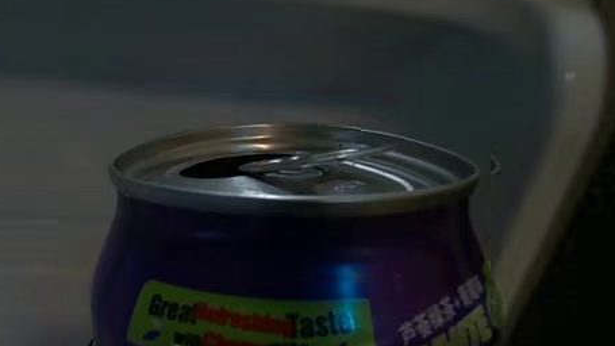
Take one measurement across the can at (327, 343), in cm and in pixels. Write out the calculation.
Physical span ≈ 4.8 cm
Endpoints: (96, 343), (494, 343)
Span in the image = 494 - 96 = 398 px
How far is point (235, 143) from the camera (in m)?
0.09
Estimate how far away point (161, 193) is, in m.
0.06
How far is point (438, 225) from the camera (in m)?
0.06
